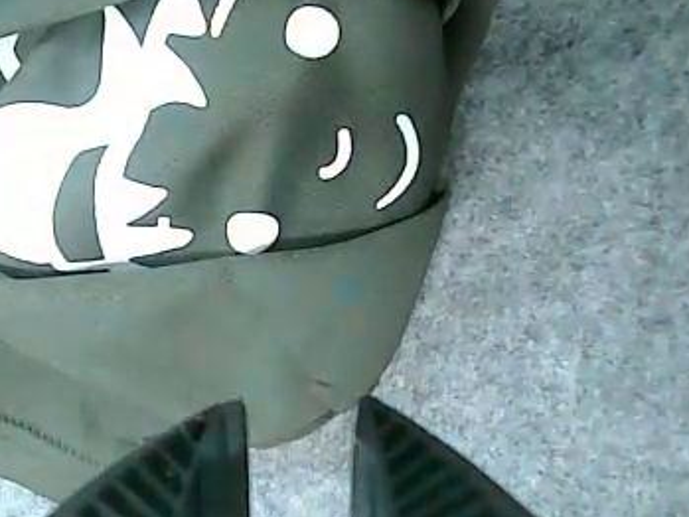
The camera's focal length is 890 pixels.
Query: The spot at pixel (336, 150) vs the spot at pixel (464, 316): is the first one nearer the camera? Yes or no?
Result: yes
Query: Which is nearer to us in this shot, the spot at pixel (534, 360) or the spot at pixel (168, 304)? Reply in plain English.
Result: Between the spot at pixel (534, 360) and the spot at pixel (168, 304), the one that comes first in depth is the spot at pixel (168, 304).
Query: In this photo, does the spot at pixel (447, 350) lie less than 10cm from the point the shot was taken from? Yes or no?
Result: no
Query: Quick one: depth of the spot at pixel (26, 103)? Reply in plain English.
Result: Relative to the camera, the spot at pixel (26, 103) sits at a depth of 17.6cm.
